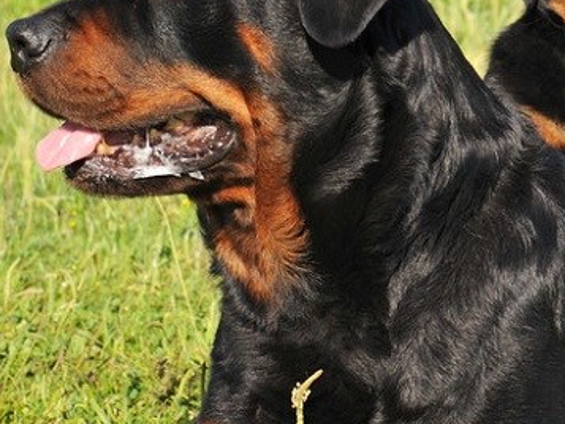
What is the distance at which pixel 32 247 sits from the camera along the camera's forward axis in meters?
5.27

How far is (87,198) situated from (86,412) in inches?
67.7

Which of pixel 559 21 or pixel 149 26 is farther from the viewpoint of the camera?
pixel 559 21

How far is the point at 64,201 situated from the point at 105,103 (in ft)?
9.00

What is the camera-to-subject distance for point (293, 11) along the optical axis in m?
3.09

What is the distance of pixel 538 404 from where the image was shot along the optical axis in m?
3.00

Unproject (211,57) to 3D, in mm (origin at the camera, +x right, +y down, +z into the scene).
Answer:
(-154, -334, 3080)

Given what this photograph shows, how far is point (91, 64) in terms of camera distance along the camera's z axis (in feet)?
10.1

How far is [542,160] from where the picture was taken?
3271 mm

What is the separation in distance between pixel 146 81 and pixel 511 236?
0.86m

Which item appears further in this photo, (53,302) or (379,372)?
(53,302)

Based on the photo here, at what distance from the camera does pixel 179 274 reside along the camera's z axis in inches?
183

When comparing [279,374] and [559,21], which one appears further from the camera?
[559,21]

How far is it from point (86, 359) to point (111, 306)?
1.21 ft

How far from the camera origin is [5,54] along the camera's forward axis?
817 cm

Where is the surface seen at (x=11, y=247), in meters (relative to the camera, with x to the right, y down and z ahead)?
(-0.99, 0.13, 5.24)

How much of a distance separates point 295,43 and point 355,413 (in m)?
0.80

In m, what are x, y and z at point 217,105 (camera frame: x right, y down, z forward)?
(-0.14, -0.23, 3.08)

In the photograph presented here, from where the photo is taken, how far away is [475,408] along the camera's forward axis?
2.98 meters

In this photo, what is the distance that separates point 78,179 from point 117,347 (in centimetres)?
127

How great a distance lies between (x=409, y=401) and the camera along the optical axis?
3.01 metres
